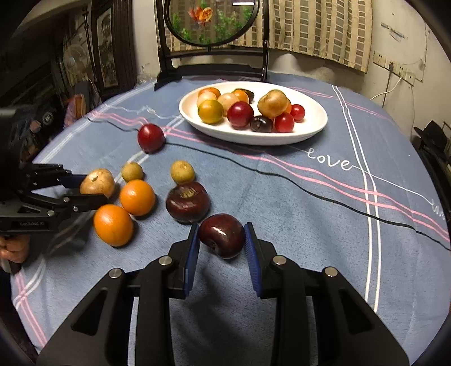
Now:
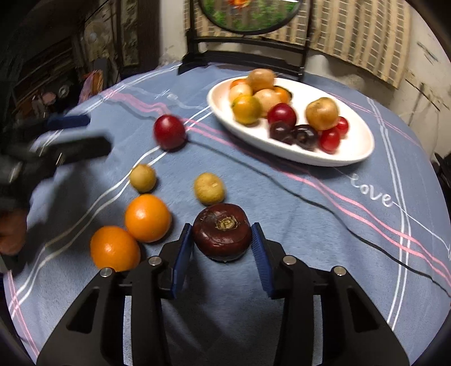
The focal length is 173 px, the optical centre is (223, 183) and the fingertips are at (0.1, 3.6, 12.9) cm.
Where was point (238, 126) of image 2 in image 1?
[204, 125]
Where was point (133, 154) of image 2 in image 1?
[122, 159]
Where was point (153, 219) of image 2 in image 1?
[141, 195]
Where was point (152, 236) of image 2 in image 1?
[141, 209]
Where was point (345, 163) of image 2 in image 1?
[297, 139]
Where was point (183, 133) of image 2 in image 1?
[161, 136]
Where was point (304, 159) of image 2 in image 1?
[258, 141]
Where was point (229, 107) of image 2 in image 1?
[196, 111]
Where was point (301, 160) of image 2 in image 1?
[256, 142]
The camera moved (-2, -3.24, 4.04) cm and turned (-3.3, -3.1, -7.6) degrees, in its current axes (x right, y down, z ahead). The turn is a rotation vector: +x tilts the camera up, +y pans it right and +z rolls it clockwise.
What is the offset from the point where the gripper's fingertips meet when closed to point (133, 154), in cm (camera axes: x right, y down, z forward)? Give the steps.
Same point in image 1: (122, 159)
Lens distortion: too large to triangulate
Depth by eye ~ 19.0 cm
Right of the camera ~ -11.0 cm
Down from the camera ~ -3.6 cm
From the fingertips = (right, down, depth) - fingertips = (-11.0, -3.6, 19.0) - (0.1, 3.6, 12.9) = (-11.1, -7.2, 6.1) cm
Would the fingertips close on that exact spot? no
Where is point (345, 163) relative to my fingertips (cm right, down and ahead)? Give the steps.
Same point in image 1: (297, 139)
Lens distortion: too large to triangulate
Depth by eye ~ 14.0 cm
Right of the camera ~ 12.1 cm
Down from the camera ~ -2.1 cm
From the fingertips = (right, down, depth) - fingertips = (12.1, -2.1, 14.0) - (0.1, 3.6, 12.9) = (12.0, -5.7, 1.1) cm
Would the fingertips close on that exact spot? no
